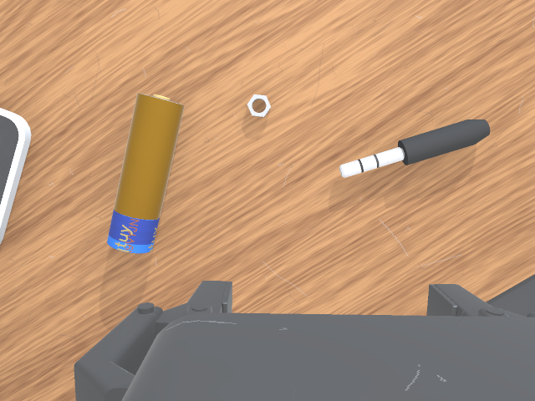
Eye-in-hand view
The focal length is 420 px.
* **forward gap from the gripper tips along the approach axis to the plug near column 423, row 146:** 4.9 cm.
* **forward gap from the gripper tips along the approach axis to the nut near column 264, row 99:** 5.7 cm.
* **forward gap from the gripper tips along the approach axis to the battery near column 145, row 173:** 4.2 cm.
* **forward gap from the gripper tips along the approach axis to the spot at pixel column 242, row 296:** 6.2 cm.
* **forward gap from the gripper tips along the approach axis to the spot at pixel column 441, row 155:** 6.1 cm.
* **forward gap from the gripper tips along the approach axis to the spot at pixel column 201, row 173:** 6.2 cm.
